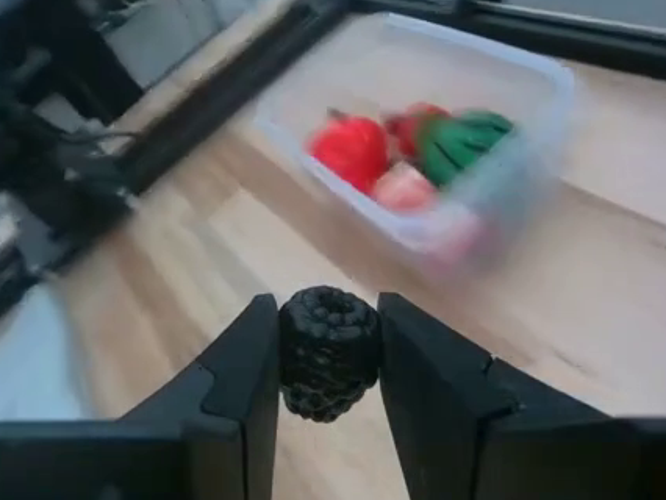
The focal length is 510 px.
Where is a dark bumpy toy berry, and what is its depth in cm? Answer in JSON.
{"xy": [330, 325], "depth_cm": 10.0}
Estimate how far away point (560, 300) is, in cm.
26.0
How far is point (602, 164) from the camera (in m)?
0.297
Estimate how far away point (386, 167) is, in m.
0.344
